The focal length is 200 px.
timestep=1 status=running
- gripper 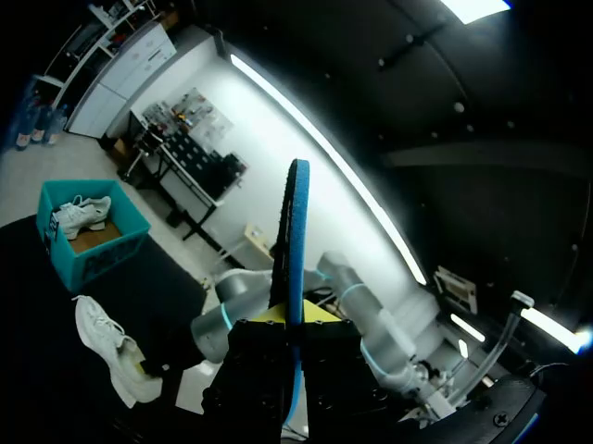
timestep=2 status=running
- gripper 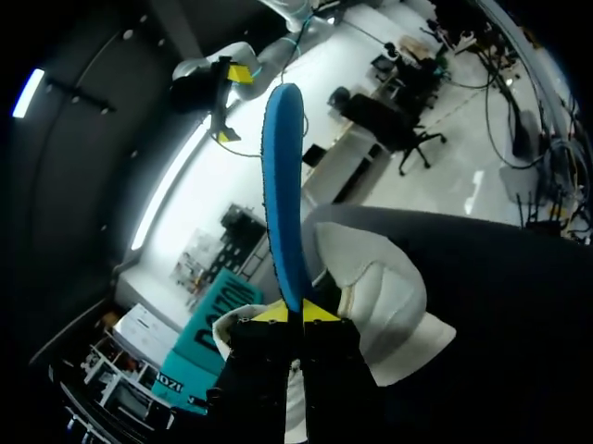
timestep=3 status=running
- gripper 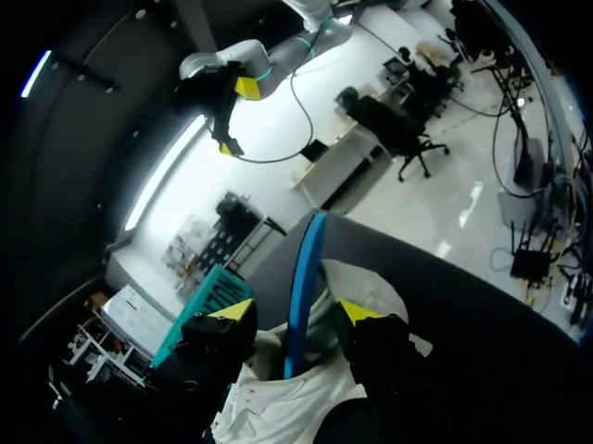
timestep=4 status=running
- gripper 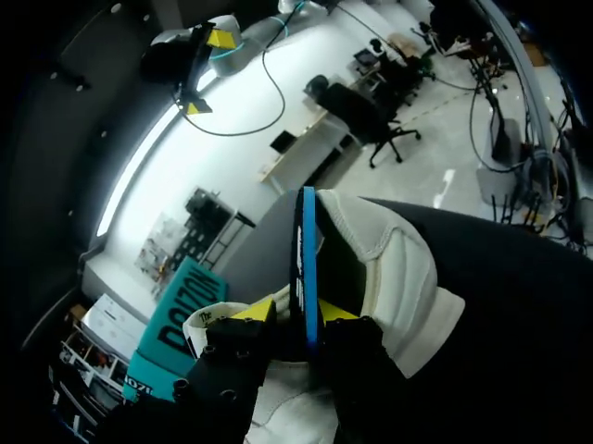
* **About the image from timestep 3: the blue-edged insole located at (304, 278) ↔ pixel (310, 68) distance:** 12.7ft
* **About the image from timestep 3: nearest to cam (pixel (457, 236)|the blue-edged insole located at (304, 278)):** the blue-edged insole located at (304, 278)
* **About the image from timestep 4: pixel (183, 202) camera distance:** 8.7ft
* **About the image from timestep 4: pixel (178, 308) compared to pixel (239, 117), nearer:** pixel (178, 308)
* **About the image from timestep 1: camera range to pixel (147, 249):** 2.2ft
